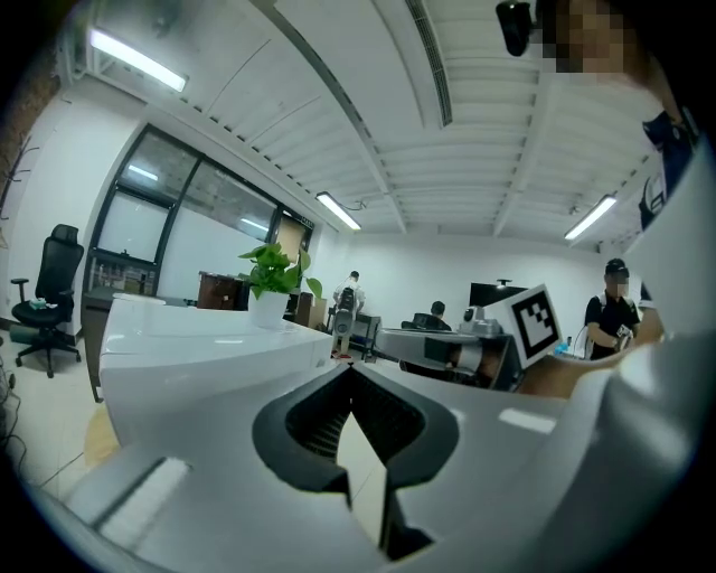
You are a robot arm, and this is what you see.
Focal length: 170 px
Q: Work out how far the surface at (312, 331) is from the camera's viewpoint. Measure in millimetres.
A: 440 mm
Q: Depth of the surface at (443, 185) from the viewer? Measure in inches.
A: 81.5 in
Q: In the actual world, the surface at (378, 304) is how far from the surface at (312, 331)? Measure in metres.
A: 3.067 m
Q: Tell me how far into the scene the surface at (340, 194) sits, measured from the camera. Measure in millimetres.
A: 2828 mm
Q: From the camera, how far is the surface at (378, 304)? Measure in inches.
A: 135.4 in
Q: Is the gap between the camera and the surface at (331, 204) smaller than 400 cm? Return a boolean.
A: True
